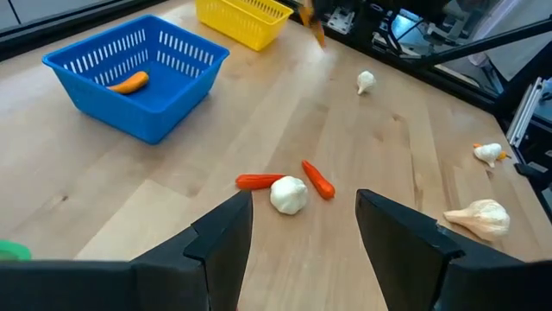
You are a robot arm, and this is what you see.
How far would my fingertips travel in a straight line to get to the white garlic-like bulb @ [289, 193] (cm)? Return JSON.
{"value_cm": 15.5}

